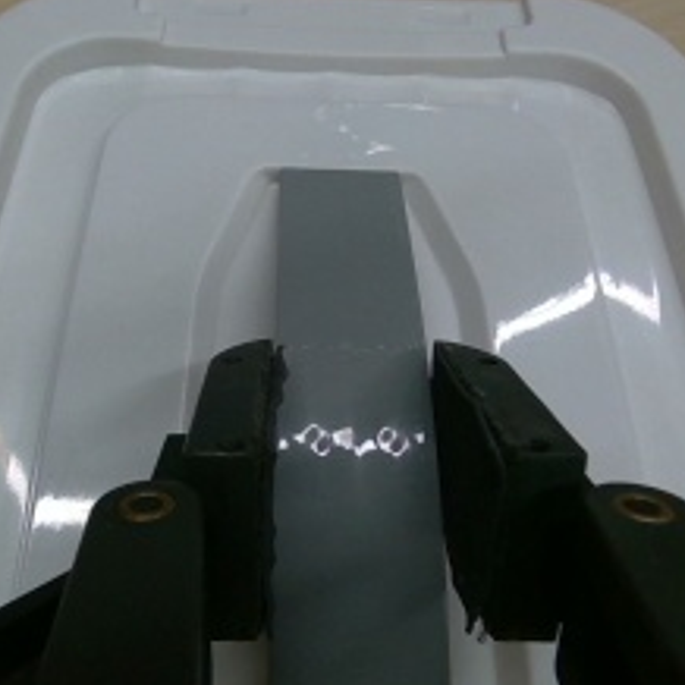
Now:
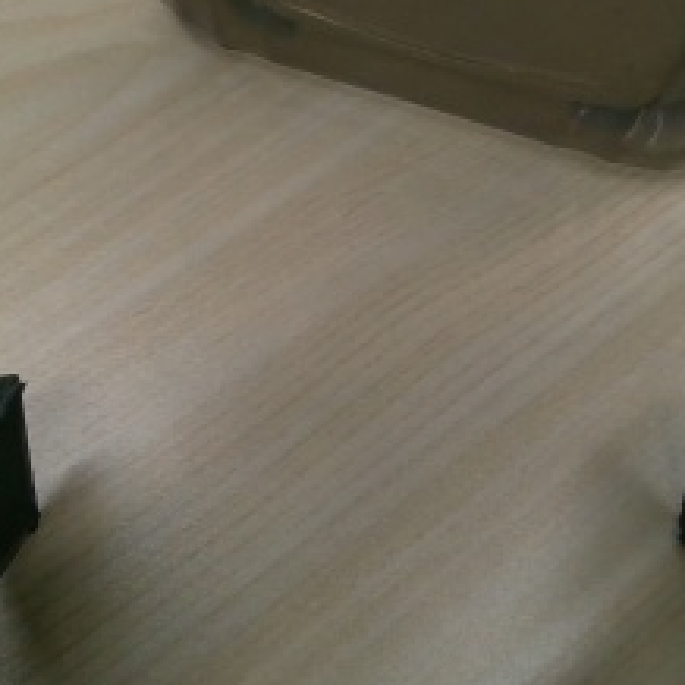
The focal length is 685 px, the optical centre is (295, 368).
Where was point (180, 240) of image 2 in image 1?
out of view
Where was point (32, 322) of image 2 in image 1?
out of view
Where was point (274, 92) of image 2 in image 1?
out of view
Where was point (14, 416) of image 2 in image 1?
on the gripper
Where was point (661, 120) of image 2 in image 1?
out of view
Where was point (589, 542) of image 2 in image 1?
out of view
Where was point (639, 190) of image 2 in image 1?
out of view
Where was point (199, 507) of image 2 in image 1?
out of view
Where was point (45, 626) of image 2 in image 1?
out of view
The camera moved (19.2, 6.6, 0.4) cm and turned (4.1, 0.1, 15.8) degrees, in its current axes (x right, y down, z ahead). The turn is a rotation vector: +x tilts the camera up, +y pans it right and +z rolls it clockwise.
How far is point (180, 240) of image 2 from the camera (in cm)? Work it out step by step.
In image 1: out of view, so can't triangulate
Depth: about 12.2 cm
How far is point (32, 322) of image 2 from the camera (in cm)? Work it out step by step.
In image 1: out of view, so can't triangulate
Depth: about 11.5 cm
